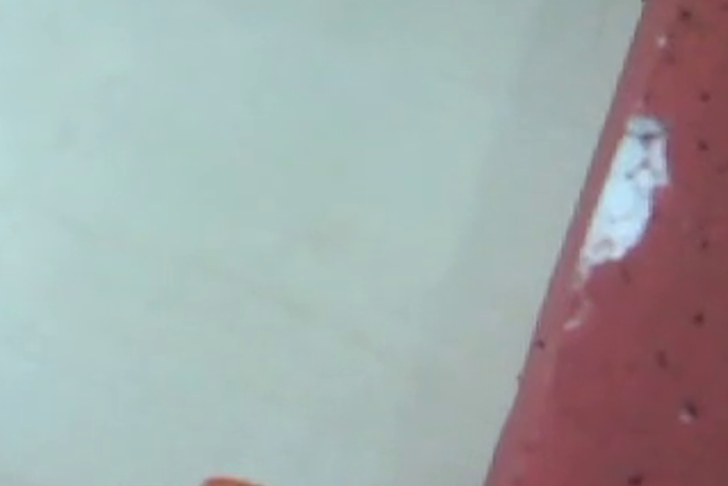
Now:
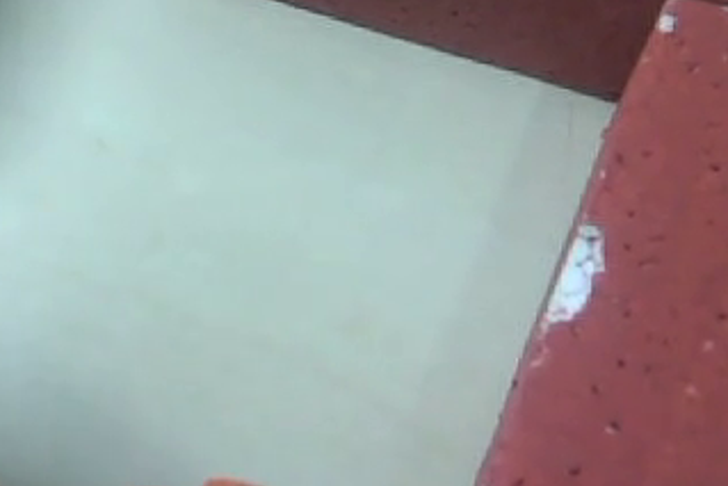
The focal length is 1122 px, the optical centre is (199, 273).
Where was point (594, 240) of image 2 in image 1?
[651, 139]
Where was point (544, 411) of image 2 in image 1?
[586, 390]
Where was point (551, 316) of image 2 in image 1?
[591, 252]
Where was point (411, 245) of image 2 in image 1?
[390, 152]
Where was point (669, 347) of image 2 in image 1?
out of view
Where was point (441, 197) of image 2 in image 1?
[429, 87]
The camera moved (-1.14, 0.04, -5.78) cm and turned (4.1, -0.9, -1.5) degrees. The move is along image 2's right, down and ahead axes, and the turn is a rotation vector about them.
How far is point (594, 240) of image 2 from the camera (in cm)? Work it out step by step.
Match in image 1: (651, 139)
Lens distortion: small
With the camera's turn undone = (651, 139) rotated by (-4.1, 0.9, 1.5) degrees = (671, 231)
Disparity in x = 671 − 594 = 77 px
Pixels from centre = 671 − 199 = 472 px
Depth = (focal length × move right − pixels from centre × move ahead) ÷ disparity = (1122 × (-1.14) − 472 × (-5.78)) ÷ 77 = (-1279.08 − (-2728.16)) ÷ 77 = 1449.08 ÷ 77 = 18.8 cm
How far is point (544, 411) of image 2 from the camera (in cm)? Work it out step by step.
Match in image 1: (586, 390)
Lens distortion: small
With the camera's turn undone = (586, 390) rotated by (-4.1, 0.9, 1.5) degrees = (606, 483)
Disparity in y = 483 − 411 = 72 px
Pixels from centre = 483 − 273 = 210 px
Depth = (focal length × move down − pixels from centre × move ahead) ÷ disparity = (1122 × 0.04 − 210 × (-5.78)) ÷ 72 = (44.88 − (-1213.8)) ÷ 72 = 1258.68 ÷ 72 = 17.5 cm
